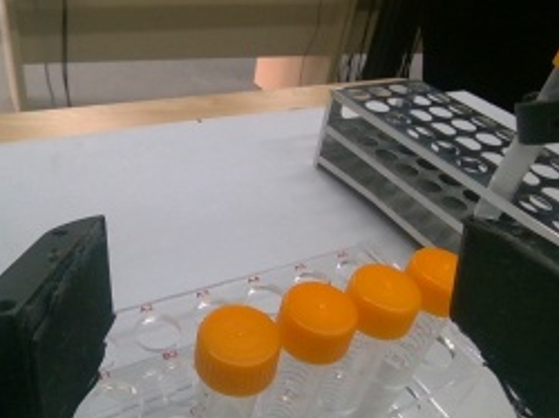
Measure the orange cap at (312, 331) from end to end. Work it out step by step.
Actual size ≈ 2.1 cm
Edge pixels: (303, 361), (328, 286)
Size in the image = √((328 - 303)² + (361 - 286)²) = 79 px
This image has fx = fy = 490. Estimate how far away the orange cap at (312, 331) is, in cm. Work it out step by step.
Depth = focal length × actual size / size in the image = 490 × 2.1 / 79 = 13.0 cm
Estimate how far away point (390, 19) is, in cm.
147.5
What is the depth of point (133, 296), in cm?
29.0
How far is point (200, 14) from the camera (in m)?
1.601
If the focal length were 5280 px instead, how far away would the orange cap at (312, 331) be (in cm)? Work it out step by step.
Depth = focal length × actual size / size in the image = 5280 × 2.1 / 79 = 140.4 cm
